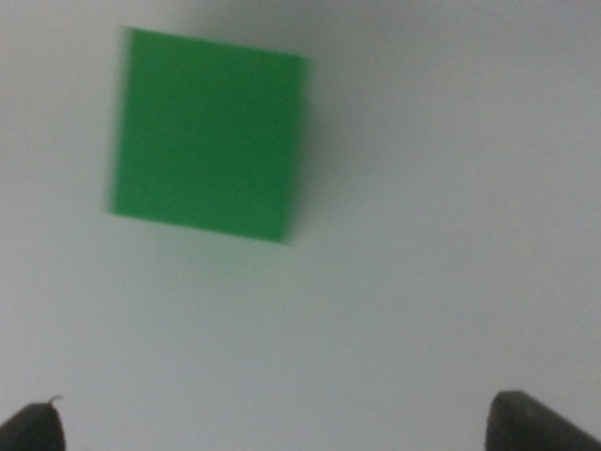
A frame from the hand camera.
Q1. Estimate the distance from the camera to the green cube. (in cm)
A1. 18.6 cm

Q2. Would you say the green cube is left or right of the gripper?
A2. Left

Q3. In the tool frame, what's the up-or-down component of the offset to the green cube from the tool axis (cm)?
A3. Up 3.7 cm

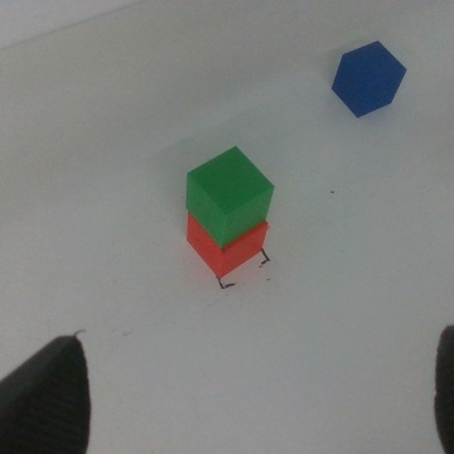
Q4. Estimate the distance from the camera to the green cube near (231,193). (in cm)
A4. 43.2 cm

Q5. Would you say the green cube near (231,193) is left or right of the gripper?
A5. Left

